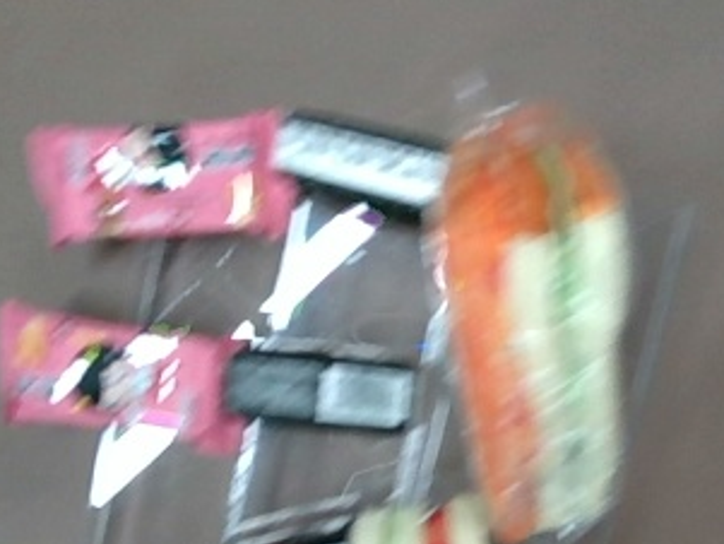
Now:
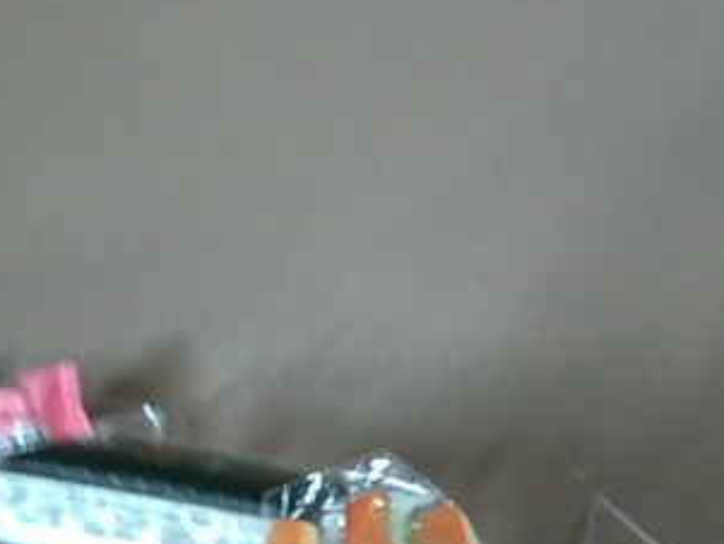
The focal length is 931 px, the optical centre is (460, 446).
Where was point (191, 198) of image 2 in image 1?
[341, 16]
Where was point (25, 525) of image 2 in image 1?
[302, 154]
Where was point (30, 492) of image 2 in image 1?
[307, 132]
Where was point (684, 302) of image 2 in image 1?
[683, 107]
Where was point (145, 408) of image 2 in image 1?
hidden
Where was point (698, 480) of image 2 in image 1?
[687, 234]
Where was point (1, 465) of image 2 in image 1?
[288, 118]
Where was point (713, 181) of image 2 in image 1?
[707, 23]
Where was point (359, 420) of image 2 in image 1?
hidden
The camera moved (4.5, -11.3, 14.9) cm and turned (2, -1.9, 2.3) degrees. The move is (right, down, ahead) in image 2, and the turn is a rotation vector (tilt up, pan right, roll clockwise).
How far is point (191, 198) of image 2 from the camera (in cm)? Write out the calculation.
In image 1: (341, 16)
Lens distortion: small
Corrected for the turn = (341, 16) rotated by (-2, 1.9, -2.3) degrees = (358, 61)
Parallax in x = 358 - 191 = 167 px
Pixels from centre = 358 - 460 = -102 px
Depth = (focal length * move right - pixels from centre * move ahead) / parallax = (931 * 4.5 - (-102) * 14.9) / 167 = (4189.5 - (-1519.8)) / 167 = 5709.3 / 167 = 34.2 cm
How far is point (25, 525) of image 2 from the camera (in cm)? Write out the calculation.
In image 1: (302, 154)
Lens distortion: small
Corrected for the turn = (302, 154) rotated by (-2, 1.9, -2.3) degrees = (324, 197)
Parallax in y = 197 - 525 = -328 px
Pixels from centre = 197 - 446 = -249 px
Depth = (focal length * move down - pixels from centre * move ahead) / parallax = (931 * (-11.3) - (-249) * 14.9) / (-328) = (-10520.3 - (-3710.1)) / (-328) = -6810.2 / (-328) = 20.8 cm
